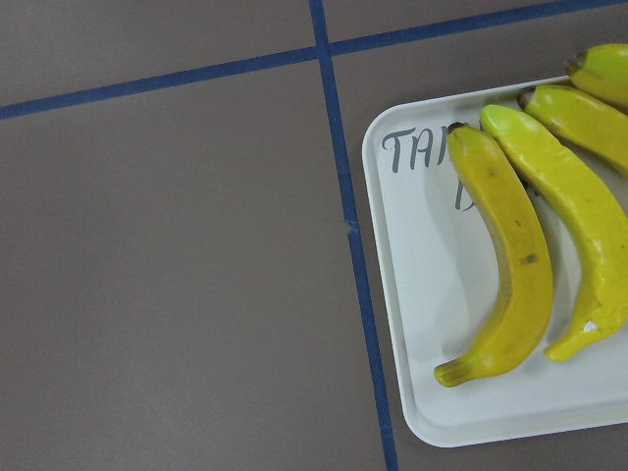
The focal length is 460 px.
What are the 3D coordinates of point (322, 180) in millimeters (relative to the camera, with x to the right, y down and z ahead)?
(6, -45, 354)

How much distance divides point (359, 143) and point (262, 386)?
0.208 metres

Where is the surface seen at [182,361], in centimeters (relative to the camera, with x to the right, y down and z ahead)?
(-10.8, 10.1, 37.1)

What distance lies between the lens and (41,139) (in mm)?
361

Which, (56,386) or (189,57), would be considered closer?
(189,57)

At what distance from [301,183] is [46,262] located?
0.217 meters

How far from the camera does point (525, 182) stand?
345 millimetres

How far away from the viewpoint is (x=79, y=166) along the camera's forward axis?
36.2 centimetres

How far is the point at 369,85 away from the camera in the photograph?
0.347 meters

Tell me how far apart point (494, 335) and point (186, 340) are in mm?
237

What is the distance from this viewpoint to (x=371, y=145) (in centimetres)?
34.3

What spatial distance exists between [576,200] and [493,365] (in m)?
0.131

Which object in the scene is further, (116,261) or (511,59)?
(116,261)

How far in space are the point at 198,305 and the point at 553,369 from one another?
0.938 ft

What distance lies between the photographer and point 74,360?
375 mm

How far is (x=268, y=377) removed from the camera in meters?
0.369

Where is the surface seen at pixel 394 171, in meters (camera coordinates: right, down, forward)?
(0.062, -0.051, 0.349)

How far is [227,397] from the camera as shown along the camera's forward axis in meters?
0.372

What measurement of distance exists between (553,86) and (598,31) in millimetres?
68

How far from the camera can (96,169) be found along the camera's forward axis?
0.361 metres
